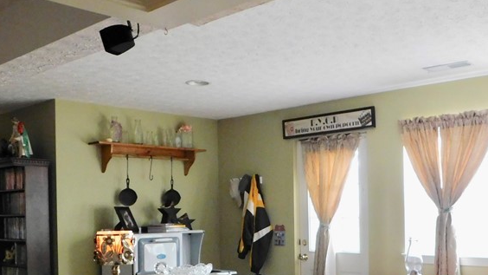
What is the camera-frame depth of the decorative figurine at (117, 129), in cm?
565.1
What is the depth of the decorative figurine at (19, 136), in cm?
539.4
